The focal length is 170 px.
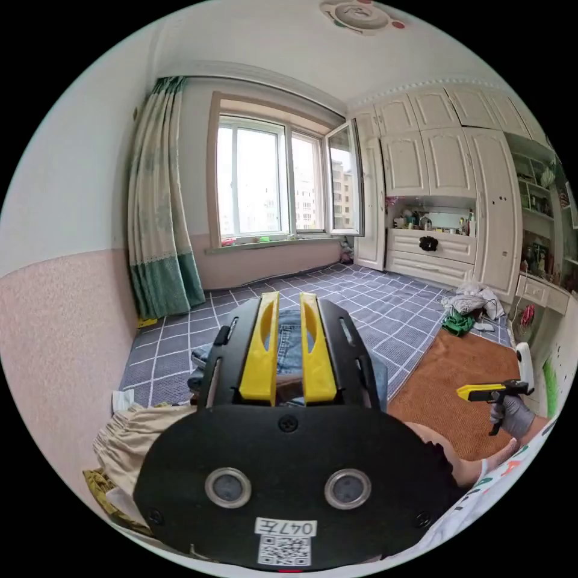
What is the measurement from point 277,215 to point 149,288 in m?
2.485

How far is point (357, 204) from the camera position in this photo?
3117 mm

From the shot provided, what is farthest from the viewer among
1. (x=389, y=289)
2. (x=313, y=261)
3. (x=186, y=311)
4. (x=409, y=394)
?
(x=313, y=261)

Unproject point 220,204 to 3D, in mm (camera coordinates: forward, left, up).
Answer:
(2360, 1138, 1421)

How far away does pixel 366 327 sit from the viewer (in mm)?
1675

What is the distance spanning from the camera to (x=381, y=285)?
284.4 cm

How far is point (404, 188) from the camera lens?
2.401 metres

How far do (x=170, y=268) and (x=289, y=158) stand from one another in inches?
106.59

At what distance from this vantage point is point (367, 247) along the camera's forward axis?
3531 mm

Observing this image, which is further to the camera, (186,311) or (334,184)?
(334,184)

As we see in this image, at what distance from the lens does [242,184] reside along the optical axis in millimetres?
2446

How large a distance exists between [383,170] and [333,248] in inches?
83.57

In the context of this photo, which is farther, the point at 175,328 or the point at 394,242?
the point at 394,242

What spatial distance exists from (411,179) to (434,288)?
6.734 feet

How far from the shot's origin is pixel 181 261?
203.8 centimetres

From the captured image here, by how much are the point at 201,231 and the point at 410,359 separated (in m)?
2.981

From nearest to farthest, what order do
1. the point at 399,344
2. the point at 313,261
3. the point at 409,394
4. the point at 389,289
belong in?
the point at 409,394 < the point at 399,344 < the point at 389,289 < the point at 313,261

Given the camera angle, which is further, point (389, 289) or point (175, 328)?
point (389, 289)

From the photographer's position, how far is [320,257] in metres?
3.820

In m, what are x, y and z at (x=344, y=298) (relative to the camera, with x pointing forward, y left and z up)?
(2.412, -0.784, -0.081)

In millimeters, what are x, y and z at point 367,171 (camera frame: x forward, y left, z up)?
(2799, -1602, 2556)

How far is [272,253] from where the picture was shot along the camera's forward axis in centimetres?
308.5

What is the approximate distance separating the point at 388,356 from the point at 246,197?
2992 mm
